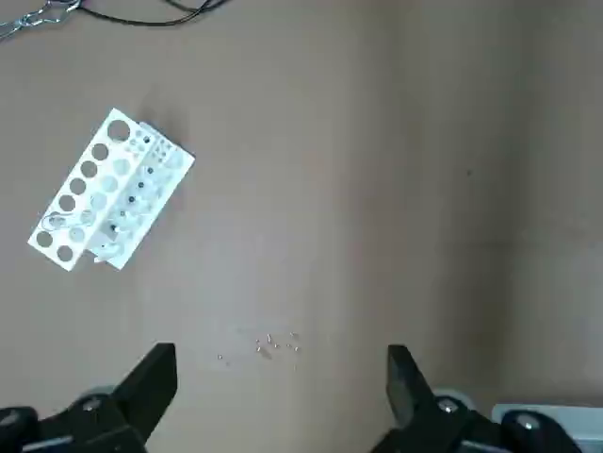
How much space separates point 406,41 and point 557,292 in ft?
1.526

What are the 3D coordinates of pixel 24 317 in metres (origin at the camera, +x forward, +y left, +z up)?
(0.603, 0.463, -0.143)

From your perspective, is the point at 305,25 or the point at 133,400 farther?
the point at 305,25

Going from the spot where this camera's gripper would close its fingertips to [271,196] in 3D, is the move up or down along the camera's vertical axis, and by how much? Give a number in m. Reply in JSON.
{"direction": "up", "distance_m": 0.106}

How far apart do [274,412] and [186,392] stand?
0.154 m

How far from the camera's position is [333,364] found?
607mm

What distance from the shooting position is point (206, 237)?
58.6cm

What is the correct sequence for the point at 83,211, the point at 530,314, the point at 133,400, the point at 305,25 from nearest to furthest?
the point at 133,400 → the point at 83,211 → the point at 305,25 → the point at 530,314

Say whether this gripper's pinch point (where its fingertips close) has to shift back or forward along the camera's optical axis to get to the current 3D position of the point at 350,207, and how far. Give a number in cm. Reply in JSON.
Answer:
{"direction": "forward", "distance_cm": 42.2}

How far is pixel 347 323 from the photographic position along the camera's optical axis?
1.965 ft

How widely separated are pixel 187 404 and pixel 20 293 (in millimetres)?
332

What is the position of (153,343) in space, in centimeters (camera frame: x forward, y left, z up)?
(60.6, 25.0, -18.5)

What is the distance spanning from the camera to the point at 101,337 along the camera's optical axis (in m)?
0.606

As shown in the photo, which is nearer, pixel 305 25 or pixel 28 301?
pixel 305 25

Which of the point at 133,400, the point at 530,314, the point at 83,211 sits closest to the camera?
the point at 133,400

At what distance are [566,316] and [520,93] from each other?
14.43 inches

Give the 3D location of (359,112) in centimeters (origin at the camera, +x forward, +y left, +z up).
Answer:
(56.2, -8.7, 18.3)

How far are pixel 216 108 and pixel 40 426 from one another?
53.0 cm

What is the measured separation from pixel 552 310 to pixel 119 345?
2.360 feet

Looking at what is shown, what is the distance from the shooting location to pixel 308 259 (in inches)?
23.14

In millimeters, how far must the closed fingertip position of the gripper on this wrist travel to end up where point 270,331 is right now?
462

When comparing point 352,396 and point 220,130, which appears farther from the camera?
point 352,396

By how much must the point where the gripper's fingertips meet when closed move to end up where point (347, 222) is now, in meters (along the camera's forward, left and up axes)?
(0.425, -0.078, 0.066)

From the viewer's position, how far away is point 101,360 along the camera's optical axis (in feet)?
2.001

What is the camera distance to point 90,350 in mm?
608

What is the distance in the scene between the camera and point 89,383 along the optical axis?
615 mm

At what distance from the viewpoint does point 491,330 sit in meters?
0.598
